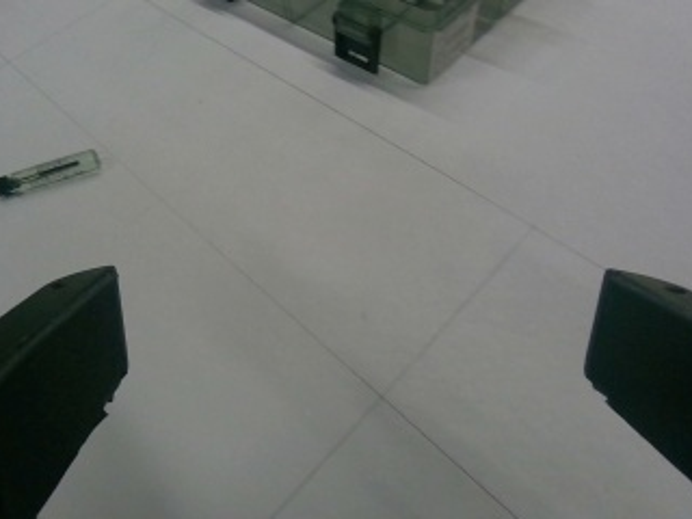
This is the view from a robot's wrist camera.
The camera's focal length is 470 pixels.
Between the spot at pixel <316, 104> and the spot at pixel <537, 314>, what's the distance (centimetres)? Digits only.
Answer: 14.4
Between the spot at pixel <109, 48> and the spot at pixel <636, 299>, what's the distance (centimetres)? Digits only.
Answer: 30.7
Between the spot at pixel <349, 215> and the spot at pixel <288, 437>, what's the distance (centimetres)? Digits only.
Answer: 9.4
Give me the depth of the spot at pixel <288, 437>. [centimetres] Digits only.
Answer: 16.0
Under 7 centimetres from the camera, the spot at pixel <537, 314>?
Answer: No
